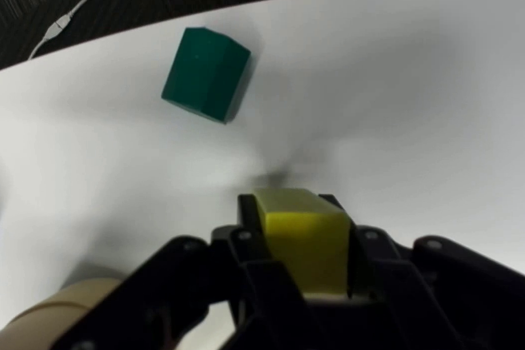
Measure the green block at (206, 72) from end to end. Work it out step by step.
Actual span ~ 4.2 cm
Opposite edges: (192, 112), (220, 34)
Span in pixels = sqrt((220 - 192)**2 + (112 - 34)**2) = 83 px
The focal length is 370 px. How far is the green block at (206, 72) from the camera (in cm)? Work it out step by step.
Depth = focal length * actual span / span in pixels = 370 * 4.2 / 83 = 18.7 cm
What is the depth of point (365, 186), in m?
0.215
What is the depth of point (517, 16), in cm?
19.9
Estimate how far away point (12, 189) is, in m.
0.242
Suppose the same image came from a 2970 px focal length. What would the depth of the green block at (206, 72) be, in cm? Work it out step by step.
Depth = focal length * actual span / span in pixels = 2970 * 4.2 / 83 = 150.3 cm
